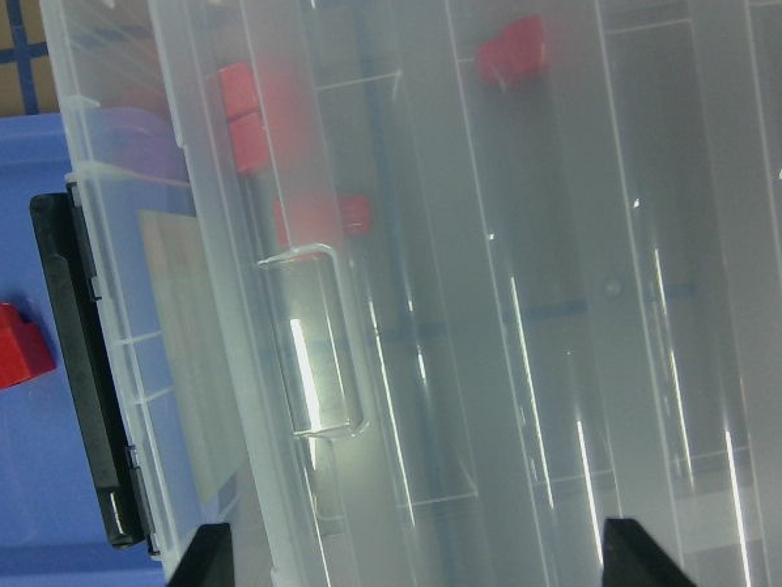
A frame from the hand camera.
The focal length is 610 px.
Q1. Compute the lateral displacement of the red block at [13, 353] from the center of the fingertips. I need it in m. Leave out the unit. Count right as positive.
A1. -0.252

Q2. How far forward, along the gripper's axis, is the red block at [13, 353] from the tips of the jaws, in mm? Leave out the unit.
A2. 247

